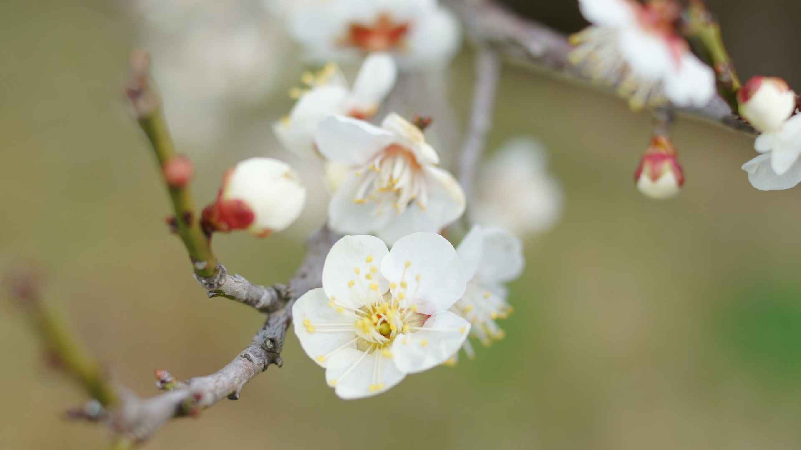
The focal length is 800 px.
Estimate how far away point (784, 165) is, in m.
0.096
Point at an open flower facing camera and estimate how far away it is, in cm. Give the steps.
Location: (382, 311)
Opposite edges: (316, 361), (456, 255)
Size in pixels = √((456 - 316)² + (361 - 255)²) = 176 px
Physical size ≈ 2.2 cm
Distance = focal length × physical size / size in pixels = 800 × 2.2 / 176 = 10.0 cm
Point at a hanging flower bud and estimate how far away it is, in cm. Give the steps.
Location: (257, 198)
Opposite edges: (203, 218), (301, 183)
Size in pixels = √((301 - 203)² + (218 - 183)²) = 104 px
Physical size ≈ 1.2 cm
Distance = focal length × physical size / size in pixels = 800 × 1.2 / 104 = 9.2 cm
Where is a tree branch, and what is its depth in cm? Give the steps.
Location: (478, 118)
Opposite edges: (467, 201), (491, 51)
Size in pixels = √((491 - 467)² + (201 - 51)²) = 152 px
Physical size ≈ 3.0 cm
Distance = focal length × physical size / size in pixels = 800 × 3.0 / 152 = 15.8 cm
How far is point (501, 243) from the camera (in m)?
0.114
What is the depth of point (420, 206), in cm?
10.9
